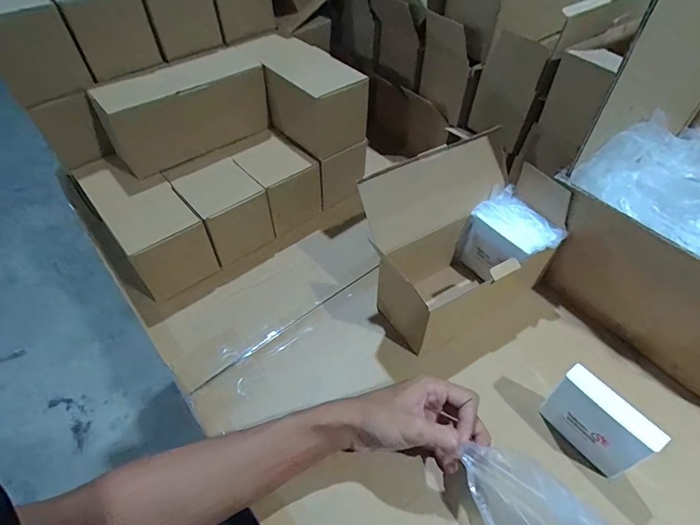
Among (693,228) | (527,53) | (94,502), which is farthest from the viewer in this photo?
(527,53)

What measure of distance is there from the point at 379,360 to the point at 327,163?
29.6 cm

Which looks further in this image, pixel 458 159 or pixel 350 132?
pixel 350 132

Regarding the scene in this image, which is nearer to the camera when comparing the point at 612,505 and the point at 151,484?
the point at 151,484

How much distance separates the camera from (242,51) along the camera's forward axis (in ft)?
1.903

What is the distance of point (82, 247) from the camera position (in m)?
1.469

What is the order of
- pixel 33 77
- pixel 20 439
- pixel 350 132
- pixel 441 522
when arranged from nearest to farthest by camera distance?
pixel 441 522, pixel 350 132, pixel 33 77, pixel 20 439

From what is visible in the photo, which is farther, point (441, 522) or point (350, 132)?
point (350, 132)

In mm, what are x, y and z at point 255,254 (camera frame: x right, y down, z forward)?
(-138, -12, 586)

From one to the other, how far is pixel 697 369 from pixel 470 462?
0.292m

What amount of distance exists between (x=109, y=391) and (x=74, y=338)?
23.7 centimetres

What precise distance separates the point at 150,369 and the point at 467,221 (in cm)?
108.5

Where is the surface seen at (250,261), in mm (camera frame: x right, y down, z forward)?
(-145, -1, 584)

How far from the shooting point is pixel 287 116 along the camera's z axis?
23.11 inches

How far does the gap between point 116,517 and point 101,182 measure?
0.431 m

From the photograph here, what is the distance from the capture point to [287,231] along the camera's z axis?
60.9 cm

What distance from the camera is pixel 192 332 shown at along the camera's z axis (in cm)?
49.3

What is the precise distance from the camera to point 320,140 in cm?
57.3

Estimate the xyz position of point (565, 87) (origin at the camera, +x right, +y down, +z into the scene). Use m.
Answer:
(0.270, -0.219, 0.500)

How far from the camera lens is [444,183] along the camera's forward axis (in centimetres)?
46.2

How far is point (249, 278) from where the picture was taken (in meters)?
0.549

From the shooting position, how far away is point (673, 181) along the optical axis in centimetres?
51.2

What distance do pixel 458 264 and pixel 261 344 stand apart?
0.290 meters
